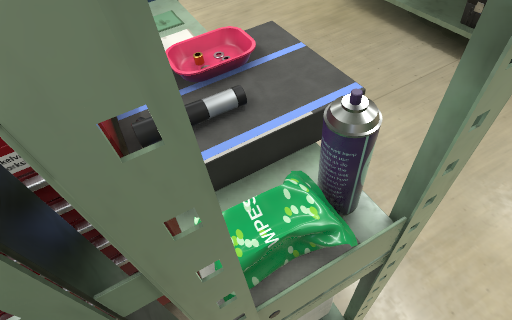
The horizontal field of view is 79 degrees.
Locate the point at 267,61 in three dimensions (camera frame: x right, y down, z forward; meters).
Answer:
(0.026, -0.220, 0.694)

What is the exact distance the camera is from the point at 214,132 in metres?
0.56

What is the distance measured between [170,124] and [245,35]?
642 millimetres

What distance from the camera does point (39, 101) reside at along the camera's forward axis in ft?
0.29

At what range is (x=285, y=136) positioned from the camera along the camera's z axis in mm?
575

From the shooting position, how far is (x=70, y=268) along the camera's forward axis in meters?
0.16

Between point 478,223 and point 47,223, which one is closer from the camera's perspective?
point 47,223

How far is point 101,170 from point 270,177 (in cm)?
48.7

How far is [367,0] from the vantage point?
2590mm

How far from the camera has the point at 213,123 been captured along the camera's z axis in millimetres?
580

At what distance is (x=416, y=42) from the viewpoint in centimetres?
212.6

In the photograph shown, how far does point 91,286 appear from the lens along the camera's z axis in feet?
0.58

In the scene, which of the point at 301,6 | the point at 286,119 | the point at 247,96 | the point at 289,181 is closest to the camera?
the point at 289,181

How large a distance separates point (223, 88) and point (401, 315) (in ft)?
3.25

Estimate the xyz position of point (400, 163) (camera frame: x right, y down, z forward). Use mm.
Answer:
(692, 17, 1486)

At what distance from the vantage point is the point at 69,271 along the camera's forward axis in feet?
0.52

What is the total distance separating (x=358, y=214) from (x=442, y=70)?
5.927ft

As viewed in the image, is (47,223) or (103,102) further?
(47,223)

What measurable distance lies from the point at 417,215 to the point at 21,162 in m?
0.57

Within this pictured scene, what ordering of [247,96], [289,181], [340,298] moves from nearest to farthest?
1. [289,181]
2. [247,96]
3. [340,298]

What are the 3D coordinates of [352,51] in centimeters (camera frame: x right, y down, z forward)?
(66.3, -74.5, 213.1)

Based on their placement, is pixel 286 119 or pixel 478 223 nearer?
pixel 286 119

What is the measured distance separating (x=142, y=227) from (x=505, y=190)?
5.409ft
